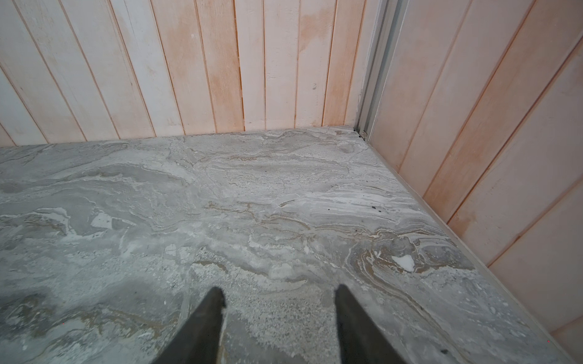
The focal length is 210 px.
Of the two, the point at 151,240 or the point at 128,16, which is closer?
the point at 151,240

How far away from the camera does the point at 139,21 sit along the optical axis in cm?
33.6

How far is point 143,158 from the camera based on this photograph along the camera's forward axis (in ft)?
1.152

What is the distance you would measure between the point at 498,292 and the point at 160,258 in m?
0.334

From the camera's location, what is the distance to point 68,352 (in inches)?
5.87

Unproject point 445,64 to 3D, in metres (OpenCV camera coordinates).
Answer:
(0.226, -0.163, 0.323)

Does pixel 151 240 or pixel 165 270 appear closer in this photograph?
pixel 165 270

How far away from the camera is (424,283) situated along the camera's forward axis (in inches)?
8.38

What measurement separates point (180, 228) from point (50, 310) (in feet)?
0.399

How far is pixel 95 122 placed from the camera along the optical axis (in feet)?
1.327

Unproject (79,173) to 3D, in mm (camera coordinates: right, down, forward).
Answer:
(-348, -14, 312)

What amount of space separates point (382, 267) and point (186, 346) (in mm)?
207

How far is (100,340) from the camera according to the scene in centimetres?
15.7

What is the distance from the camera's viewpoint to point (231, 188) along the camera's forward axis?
0.303 m

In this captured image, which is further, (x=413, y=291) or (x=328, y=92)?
(x=328, y=92)

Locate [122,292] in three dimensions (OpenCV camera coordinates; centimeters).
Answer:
(-16.1, 9.8, 18.5)

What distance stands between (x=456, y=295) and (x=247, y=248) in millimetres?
206

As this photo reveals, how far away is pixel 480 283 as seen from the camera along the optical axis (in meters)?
0.217

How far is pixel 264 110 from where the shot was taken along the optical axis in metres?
0.458

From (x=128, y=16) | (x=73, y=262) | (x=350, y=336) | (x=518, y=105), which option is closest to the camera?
(x=350, y=336)

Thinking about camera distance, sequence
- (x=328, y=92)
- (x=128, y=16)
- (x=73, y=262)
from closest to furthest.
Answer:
(x=73, y=262)
(x=128, y=16)
(x=328, y=92)

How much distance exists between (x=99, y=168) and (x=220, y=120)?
0.761ft

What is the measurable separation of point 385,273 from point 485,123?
0.736 ft
